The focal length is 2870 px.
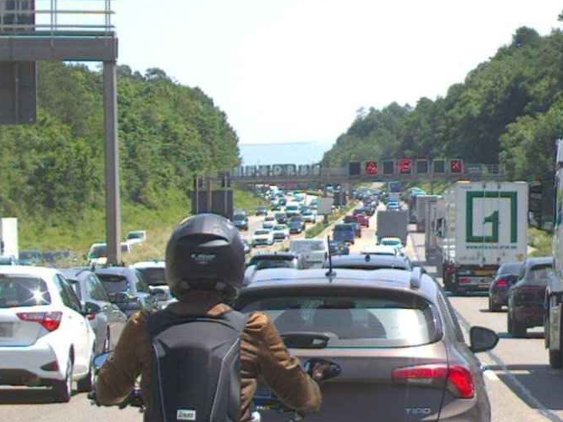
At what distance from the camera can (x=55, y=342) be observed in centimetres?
3115

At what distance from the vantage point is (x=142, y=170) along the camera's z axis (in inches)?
3156

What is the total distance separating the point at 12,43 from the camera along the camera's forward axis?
3159 inches

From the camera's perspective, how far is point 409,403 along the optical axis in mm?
14802

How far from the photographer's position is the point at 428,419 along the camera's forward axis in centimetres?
1478
